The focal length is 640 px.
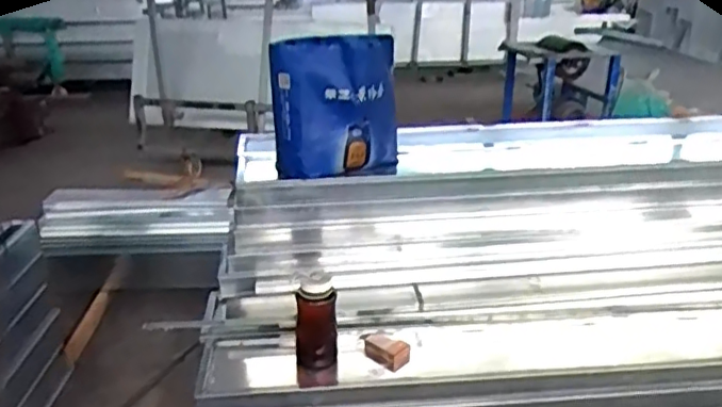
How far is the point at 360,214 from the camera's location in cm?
174.6

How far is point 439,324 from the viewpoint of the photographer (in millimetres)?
1560

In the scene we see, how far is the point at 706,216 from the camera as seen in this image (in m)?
1.986

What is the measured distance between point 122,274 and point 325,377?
1622 mm

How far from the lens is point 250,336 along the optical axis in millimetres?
1504

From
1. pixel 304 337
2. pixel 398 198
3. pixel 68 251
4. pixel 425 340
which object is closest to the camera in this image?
pixel 304 337

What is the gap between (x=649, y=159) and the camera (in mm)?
1843

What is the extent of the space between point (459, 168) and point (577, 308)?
1.632ft

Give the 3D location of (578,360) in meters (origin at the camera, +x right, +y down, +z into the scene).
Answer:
(0.545, 0.393, 1.595)

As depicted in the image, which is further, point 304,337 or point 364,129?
point 364,129

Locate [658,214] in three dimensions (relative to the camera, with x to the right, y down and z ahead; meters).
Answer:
(0.879, 0.033, 1.882)

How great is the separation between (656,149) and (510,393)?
0.933 meters

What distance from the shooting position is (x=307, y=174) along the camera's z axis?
1.601 meters

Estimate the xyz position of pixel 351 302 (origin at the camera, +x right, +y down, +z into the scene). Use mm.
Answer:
(-22, 241, 1556)

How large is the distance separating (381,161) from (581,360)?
0.718 meters

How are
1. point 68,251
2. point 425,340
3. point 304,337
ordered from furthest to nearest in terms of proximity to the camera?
point 68,251 > point 425,340 > point 304,337

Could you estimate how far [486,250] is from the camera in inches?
70.85

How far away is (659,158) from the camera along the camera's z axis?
1861 mm

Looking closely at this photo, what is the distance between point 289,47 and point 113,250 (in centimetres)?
157.0

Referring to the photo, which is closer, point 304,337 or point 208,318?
point 304,337

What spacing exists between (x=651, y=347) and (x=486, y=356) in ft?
1.410

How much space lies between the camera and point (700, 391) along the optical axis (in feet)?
4.860
